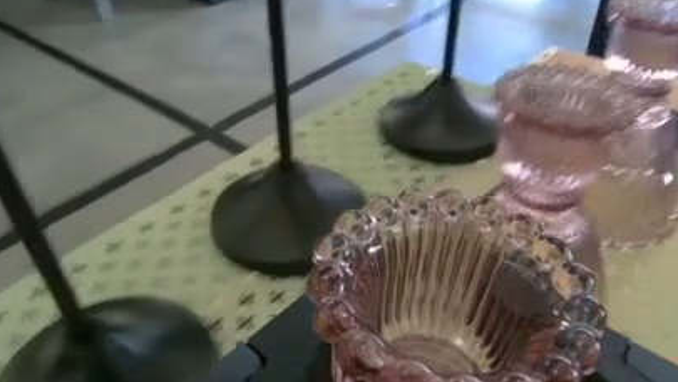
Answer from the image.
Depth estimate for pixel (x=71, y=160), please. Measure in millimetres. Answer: Roughly 1976 millimetres from the viewpoint.
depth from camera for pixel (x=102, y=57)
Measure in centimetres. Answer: The depth is 265.5 centimetres.
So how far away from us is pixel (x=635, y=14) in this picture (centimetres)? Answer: Somewhere near 19.9 centimetres.
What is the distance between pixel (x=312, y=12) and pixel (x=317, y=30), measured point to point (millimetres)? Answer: It's about 277 millimetres.
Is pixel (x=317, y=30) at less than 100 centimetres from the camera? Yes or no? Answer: No
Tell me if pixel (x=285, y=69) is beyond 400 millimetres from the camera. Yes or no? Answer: No
